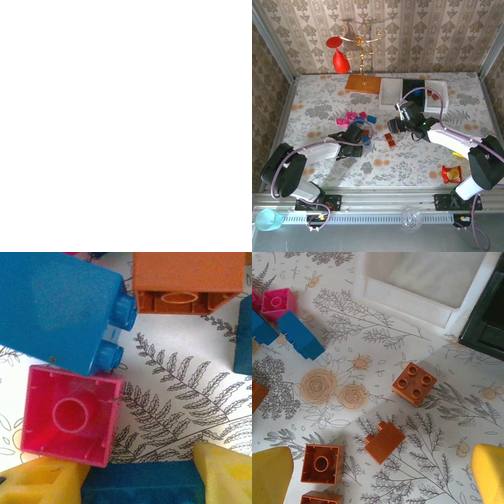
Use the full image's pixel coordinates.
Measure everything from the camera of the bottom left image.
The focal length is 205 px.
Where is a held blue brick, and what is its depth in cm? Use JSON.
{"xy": [140, 483], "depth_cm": 7.7}
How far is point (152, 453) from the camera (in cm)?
9.5
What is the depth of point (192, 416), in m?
0.093
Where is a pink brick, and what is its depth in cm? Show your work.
Position in the image: (72, 417)
Endpoints: (25, 408), (115, 423)
Apparent size = sqrt((115 - 25)^2 + (423 - 408)^2) = 91 px
True size ≈ 3.3 cm
Depth = focal length * true size / apparent size = 205 * 3.3 / 91 = 7.4 cm
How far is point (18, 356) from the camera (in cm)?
9.3
